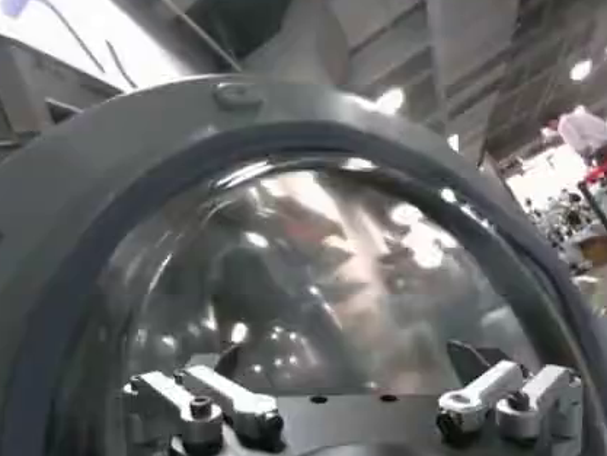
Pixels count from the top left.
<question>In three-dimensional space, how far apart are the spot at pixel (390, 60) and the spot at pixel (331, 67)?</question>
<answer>roughly 2.9 feet</answer>
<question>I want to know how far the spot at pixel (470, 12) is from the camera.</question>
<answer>roughly 18.0 feet</answer>
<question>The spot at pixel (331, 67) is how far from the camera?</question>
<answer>roughly 19.3 feet</answer>
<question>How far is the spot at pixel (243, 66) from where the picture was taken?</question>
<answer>roughly 17.5 feet</answer>
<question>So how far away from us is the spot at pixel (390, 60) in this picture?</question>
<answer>roughly 20.4 feet</answer>
